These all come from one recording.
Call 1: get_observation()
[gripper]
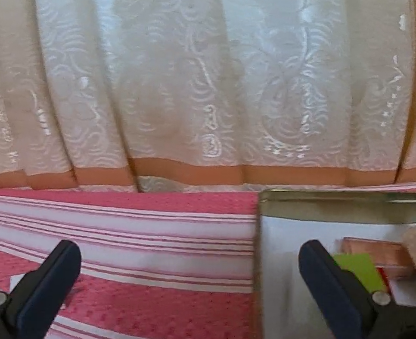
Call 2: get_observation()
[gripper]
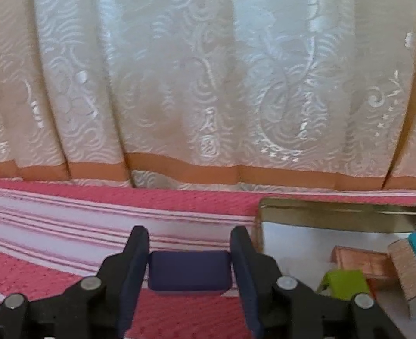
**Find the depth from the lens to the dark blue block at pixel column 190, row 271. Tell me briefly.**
0.102 m, roughly.

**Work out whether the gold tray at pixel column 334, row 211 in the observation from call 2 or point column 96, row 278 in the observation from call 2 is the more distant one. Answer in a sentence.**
The gold tray at pixel column 334, row 211 in the observation from call 2 is further away.

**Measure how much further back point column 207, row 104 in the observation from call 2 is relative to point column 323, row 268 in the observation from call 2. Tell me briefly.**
Just about 0.063 m.

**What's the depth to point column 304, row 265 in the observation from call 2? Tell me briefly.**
Close to 0.241 m.

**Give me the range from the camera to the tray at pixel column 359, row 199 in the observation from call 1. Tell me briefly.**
Somewhere near 0.254 m.

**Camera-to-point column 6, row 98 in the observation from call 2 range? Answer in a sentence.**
It's roughly 0.271 m from the lens.

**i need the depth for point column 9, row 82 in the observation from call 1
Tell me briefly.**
Approximately 0.274 m.

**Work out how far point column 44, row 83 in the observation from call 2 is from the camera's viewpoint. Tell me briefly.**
Estimated at 0.270 m.

